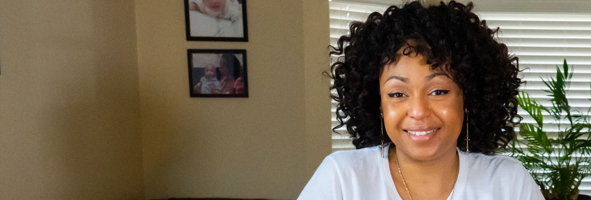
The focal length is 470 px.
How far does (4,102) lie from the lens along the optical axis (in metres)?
1.95

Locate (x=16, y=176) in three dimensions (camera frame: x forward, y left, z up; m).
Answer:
(2.02, 1.19, -0.33)

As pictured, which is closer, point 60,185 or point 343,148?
point 60,185

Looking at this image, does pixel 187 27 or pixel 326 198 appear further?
pixel 187 27

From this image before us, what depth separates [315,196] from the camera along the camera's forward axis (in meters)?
1.50

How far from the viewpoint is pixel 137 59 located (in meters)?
3.32

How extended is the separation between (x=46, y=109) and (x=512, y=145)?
109 inches

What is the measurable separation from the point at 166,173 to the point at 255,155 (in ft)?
2.15

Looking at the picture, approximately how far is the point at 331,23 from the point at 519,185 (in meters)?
1.97

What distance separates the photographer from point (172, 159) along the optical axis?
11.2 feet

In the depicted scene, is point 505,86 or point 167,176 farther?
point 167,176

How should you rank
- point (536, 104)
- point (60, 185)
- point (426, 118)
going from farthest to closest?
point (536, 104) > point (60, 185) > point (426, 118)

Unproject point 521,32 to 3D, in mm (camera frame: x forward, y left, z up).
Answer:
(3473, -1656, 497)

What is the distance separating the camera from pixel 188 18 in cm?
327

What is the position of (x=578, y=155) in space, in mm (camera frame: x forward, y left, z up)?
(3570, -2129, -421)

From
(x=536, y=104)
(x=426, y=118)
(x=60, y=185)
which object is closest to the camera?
(x=426, y=118)

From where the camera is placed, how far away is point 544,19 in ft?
11.4

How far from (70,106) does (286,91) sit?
1.42 metres

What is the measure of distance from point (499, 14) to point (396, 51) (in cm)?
241

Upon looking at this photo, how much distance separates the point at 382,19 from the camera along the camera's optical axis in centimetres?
150

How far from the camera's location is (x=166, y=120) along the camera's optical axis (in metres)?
3.37

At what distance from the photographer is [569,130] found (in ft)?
10.2

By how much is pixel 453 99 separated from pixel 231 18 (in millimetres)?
2151
